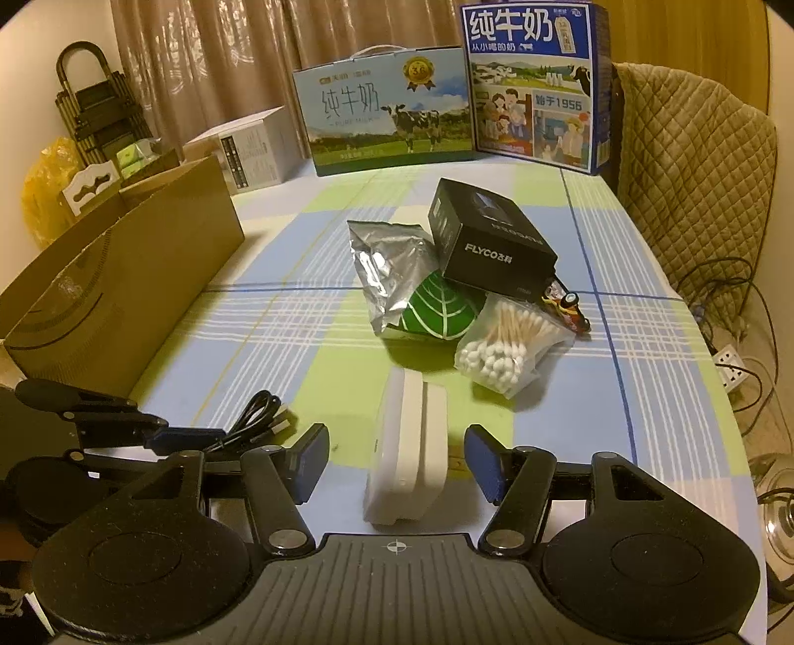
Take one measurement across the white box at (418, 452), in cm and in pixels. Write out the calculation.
Physical span: about 2.6 cm
Edge pixels: (375, 445), (447, 458)
Apparent span = sqrt((447 - 375)^2 + (458 - 445)^2) = 73 px
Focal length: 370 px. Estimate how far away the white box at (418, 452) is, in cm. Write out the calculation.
Depth = focal length * physical span / apparent span = 370 * 2.6 / 73 = 13.2 cm
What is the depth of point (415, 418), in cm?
13.3
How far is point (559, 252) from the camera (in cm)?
33.6
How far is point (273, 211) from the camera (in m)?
0.53
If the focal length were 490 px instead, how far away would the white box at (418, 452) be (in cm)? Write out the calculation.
Depth = focal length * physical span / apparent span = 490 * 2.6 / 73 = 17.5 cm
